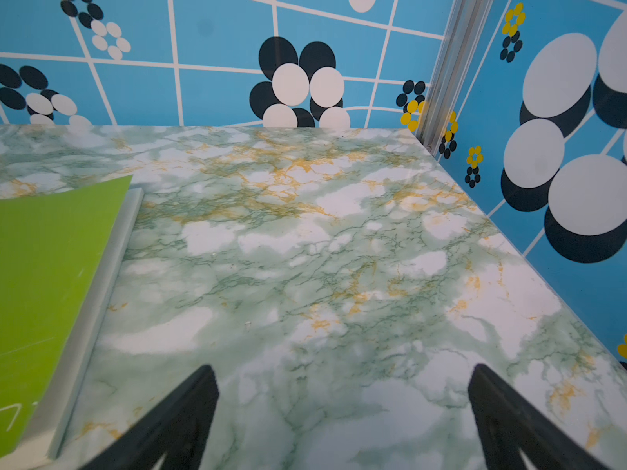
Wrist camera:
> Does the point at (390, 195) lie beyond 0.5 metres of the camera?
no
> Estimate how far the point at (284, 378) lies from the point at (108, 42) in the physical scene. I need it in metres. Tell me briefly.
About 0.426 metres.
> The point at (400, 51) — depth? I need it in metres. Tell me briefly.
Estimated at 0.403 metres.
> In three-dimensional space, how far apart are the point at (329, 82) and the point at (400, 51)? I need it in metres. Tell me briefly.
Looks like 0.119 metres.
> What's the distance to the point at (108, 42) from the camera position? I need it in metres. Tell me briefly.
Roughly 0.343 metres from the viewpoint.
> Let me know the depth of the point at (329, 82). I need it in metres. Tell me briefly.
0.416 metres or so.
